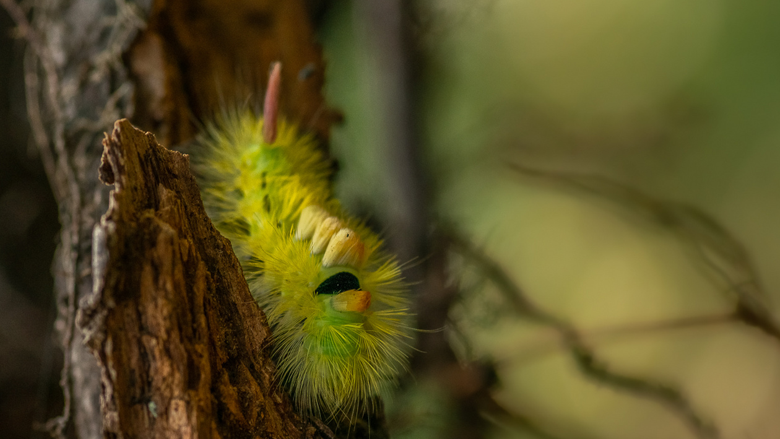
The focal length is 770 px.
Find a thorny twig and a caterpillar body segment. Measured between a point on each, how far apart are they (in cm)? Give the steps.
Thorny twig: pixel (666, 399), depth ≈ 9.4 cm
Caterpillar body segment: pixel (306, 264), depth ≈ 7.1 cm
Offset in the image plane ≈ 4.3 cm
Depth offset = 9.4 − 7.1 = 2.3 cm
Straight-line distance = √(offset in the image plane² + depth offset²) = √(4.3² + 2.3²) = 4.9 cm
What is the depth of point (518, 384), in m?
0.096
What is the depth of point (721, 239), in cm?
9.1
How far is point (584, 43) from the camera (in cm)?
9.3
